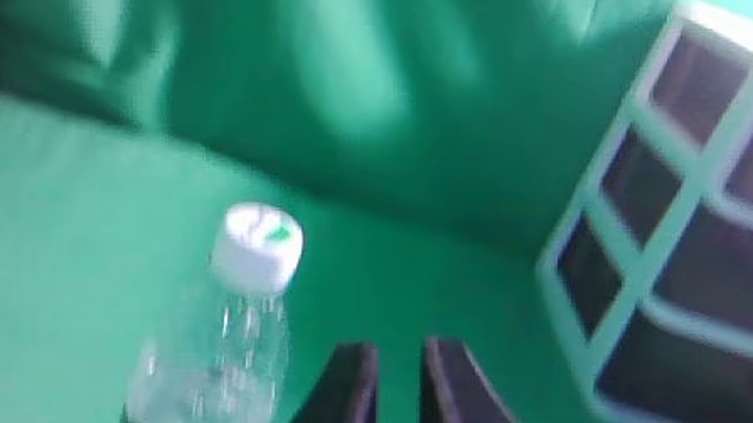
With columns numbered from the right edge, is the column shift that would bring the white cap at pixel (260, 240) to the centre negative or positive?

negative

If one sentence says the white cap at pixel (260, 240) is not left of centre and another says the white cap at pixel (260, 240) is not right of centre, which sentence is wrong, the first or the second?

the first

